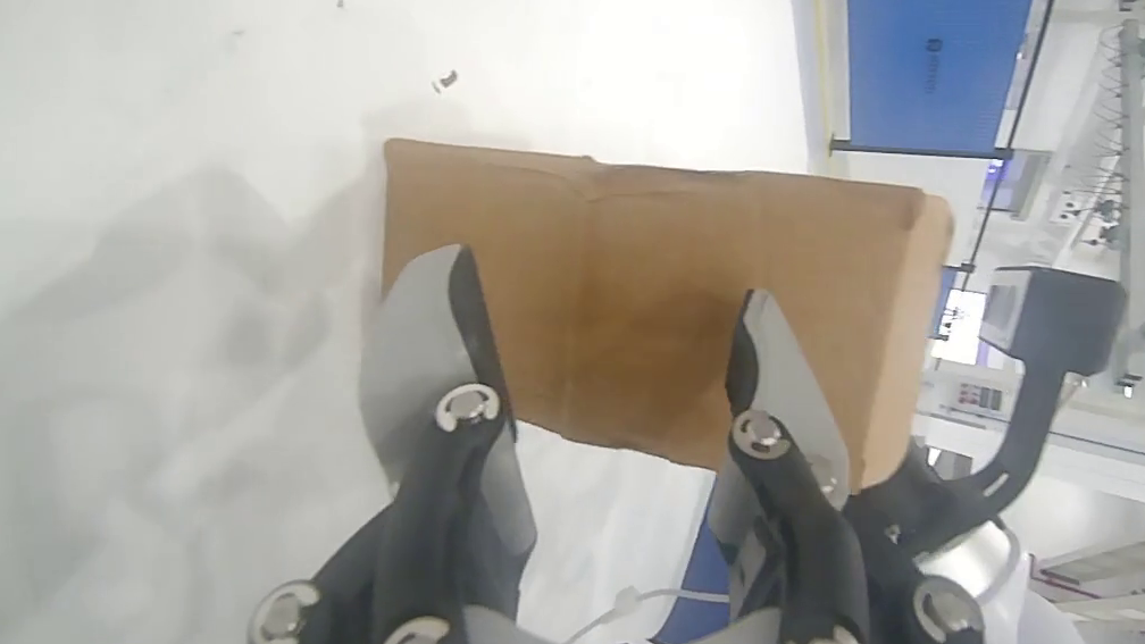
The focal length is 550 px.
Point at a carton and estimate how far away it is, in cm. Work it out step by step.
Location: (654, 252)
Edge pixels: (640, 451), (671, 169)
Apparent size = sqrt((671 - 640)^2 + (451 - 169)^2) = 284 px
True size ≈ 7.7 cm
Depth = focal length * true size / apparent size = 550 * 7.7 / 284 = 14.9 cm
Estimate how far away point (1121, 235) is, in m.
4.993
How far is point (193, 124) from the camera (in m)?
0.127
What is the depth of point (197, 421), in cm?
14.0
